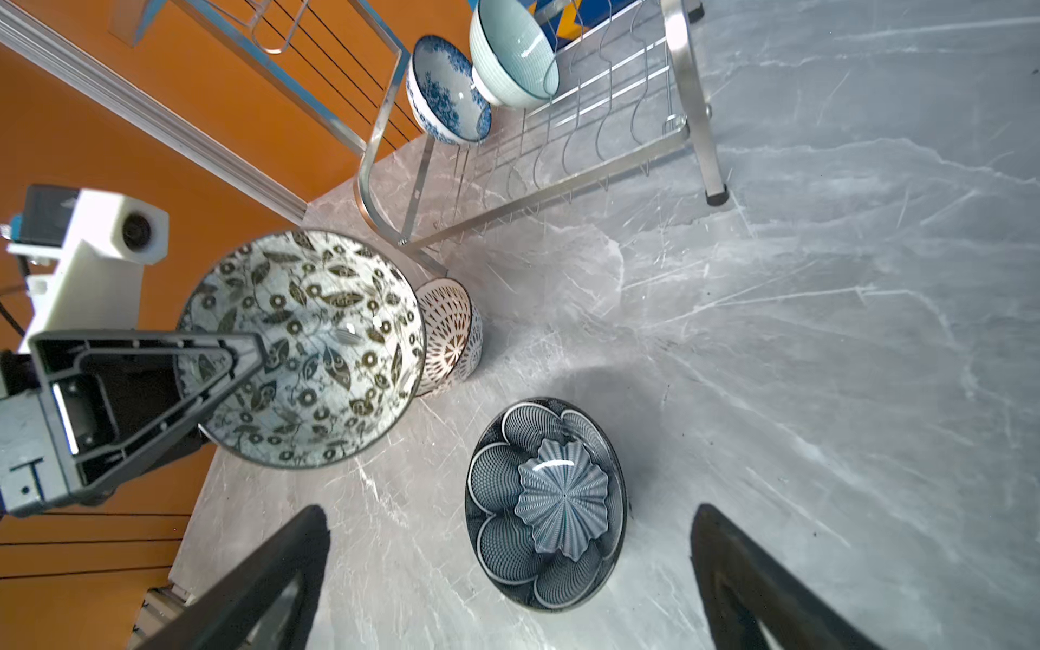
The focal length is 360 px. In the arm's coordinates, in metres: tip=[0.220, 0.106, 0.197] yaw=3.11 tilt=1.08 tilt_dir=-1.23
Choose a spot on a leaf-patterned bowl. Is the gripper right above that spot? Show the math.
Leaf-patterned bowl: at (305, 287)
Where the gripper would land: (673, 530)
Error right in the picture ≈ -0.145 m
Error up in the picture ≈ 0.116 m
Picture right, in the arm's axes = (cos(yaw), sin(yaw)) = (cos(3.11), sin(3.11)) = (-1.000, 0.032)
Picture up, in the arm's axes = (-sin(yaw), cos(yaw)) = (-0.032, -1.000)
Move = error right × picture right + error up × picture up = -0.145 × (-1.000, 0.032) + 0.116 × (-0.032, -1.000) = (0.141, -0.121) m
Goal = tip + move = (0.220, 0.106) + (0.141, -0.121) = (0.361, -0.015) m
Length of the move = √(0.141² + (-0.121)²) = 0.186 m
Lined up (within 0.02 m)? 0.186 ≥ 0.02, so no
